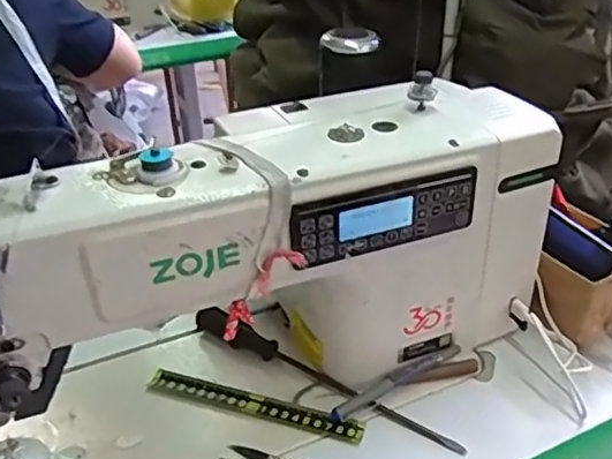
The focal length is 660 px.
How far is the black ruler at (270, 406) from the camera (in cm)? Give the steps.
Endpoints: (152, 377), (363, 434)
Physical size ≈ 19.0 cm
Size in the image = √((363 - 152)² + (434 - 377)²) = 219 px
Distance = focal length × physical size / size in the image = 660 × 19.0 / 219 = 57.3 cm
